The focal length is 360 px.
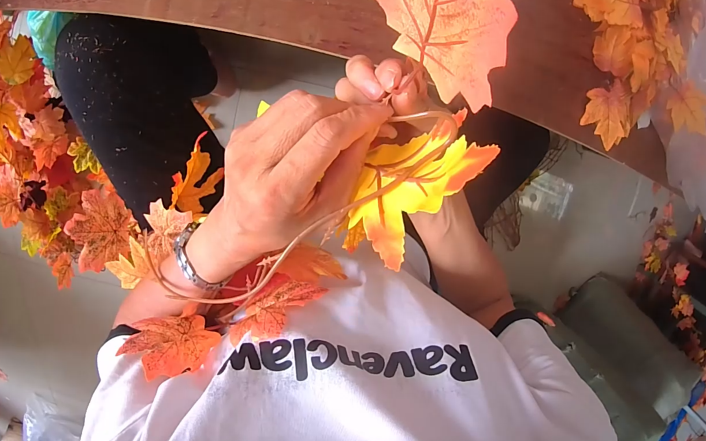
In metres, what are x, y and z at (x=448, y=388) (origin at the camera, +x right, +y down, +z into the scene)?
(0.066, 0.115, 0.217)

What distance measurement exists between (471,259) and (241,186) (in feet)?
0.792

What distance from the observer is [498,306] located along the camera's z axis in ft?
1.240

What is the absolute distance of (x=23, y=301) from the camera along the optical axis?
770 millimetres

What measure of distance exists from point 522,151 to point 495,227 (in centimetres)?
62.6

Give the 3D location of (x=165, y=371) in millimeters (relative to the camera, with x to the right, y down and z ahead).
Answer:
(-122, 107, 201)

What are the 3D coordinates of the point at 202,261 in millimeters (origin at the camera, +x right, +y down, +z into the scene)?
(-107, 31, 238)

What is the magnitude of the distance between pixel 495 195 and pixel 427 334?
0.965ft

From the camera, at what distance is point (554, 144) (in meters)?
0.955

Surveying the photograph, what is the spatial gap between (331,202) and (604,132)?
0.433 metres

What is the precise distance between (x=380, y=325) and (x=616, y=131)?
1.370 ft

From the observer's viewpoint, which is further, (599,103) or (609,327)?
(609,327)

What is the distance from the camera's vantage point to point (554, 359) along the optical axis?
0.793 ft

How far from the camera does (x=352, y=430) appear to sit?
0.191 meters

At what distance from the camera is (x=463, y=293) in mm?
359

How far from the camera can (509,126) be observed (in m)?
0.429

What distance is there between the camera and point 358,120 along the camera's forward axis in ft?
0.553

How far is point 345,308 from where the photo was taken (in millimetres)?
261

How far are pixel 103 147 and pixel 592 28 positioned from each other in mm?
636
